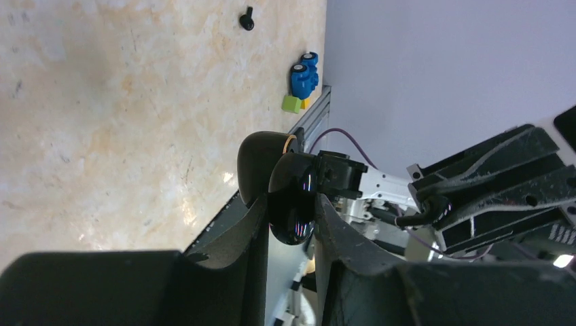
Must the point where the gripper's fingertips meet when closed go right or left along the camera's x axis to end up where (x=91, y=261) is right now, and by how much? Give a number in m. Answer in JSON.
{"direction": "left", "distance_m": 0.023}

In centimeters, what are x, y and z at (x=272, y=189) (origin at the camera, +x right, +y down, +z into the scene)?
(-0.9, 1.2, 13.3)

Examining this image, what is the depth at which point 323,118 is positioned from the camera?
795mm

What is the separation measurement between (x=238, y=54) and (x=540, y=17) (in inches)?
22.35

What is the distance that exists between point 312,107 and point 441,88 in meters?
0.299

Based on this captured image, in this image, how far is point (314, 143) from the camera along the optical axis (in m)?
0.717

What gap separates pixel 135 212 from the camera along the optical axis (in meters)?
0.269

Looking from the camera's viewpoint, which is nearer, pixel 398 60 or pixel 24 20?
pixel 24 20

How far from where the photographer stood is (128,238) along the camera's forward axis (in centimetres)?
26.7

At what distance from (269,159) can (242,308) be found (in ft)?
0.309

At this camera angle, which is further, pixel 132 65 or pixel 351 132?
pixel 351 132

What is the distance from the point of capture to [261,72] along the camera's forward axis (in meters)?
0.428

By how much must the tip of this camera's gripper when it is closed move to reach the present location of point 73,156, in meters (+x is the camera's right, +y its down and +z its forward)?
(-0.154, -0.024, 0.055)

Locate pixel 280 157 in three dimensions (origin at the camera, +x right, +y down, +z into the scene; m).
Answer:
(-0.006, -0.002, 0.138)

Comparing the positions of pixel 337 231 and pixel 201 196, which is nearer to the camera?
pixel 337 231

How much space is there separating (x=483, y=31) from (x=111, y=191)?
0.692 metres

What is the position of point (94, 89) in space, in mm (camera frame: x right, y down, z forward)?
(-141, -52, 207)

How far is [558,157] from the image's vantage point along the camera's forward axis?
8.02 inches

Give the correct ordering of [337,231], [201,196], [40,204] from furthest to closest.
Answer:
1. [201,196]
2. [40,204]
3. [337,231]

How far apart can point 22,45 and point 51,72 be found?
0.019 metres

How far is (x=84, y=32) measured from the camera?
19.2cm

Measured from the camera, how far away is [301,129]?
0.633 m

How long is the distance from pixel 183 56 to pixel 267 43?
6.94 inches

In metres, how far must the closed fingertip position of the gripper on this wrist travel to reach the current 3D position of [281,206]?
0.020

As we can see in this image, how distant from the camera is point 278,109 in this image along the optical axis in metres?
0.515

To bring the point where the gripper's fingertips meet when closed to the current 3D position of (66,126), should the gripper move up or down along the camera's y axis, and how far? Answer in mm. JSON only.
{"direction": "up", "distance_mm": 44}

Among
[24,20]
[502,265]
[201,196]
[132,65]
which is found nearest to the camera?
[502,265]
